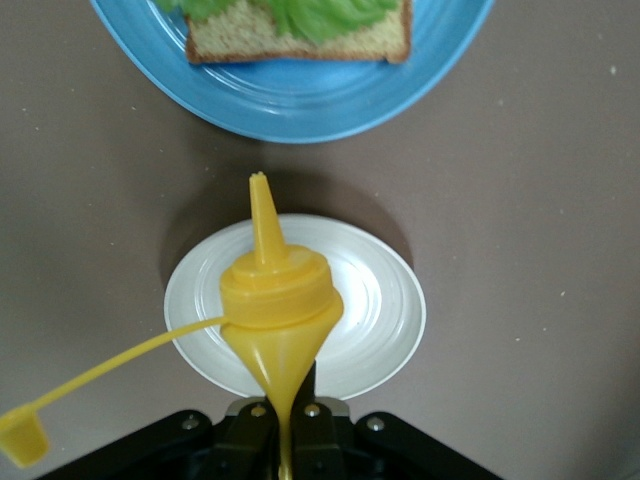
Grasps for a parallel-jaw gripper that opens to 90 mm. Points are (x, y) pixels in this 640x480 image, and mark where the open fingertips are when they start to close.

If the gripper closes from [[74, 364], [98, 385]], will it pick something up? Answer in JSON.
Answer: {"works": true}

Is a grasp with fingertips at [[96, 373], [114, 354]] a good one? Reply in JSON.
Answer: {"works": false, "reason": "too_narrow"}

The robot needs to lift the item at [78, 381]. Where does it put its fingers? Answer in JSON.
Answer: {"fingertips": [[92, 355], [117, 373]]}

